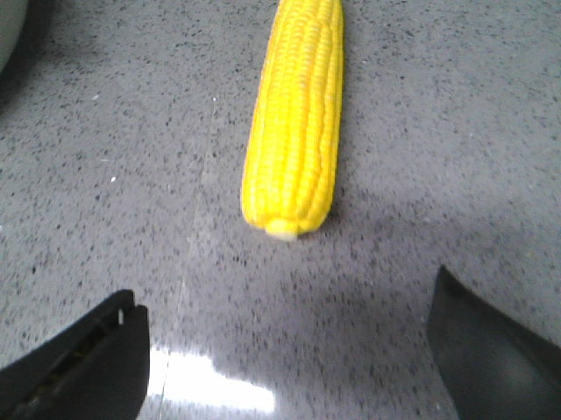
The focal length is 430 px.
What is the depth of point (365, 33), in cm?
29.6
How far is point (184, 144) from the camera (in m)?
0.277
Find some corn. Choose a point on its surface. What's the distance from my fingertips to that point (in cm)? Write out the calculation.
Where the fingertips would meet: at (288, 318), depth ≈ 11.7 cm
Corn: at (291, 157), depth ≈ 22.5 cm
Forward = object depth - fingertip depth = 22.5 - 11.7 = 10.8 cm
Right of the fingertips ≈ 0.4 cm
Down from the fingertips ≈ -5.4 cm
Total distance = sqrt(forward^2 + right^2 + down^2) = sqrt(10.8^2 + 0.4^2 + (-5.4)^2) = 12.1 cm
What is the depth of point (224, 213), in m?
0.264
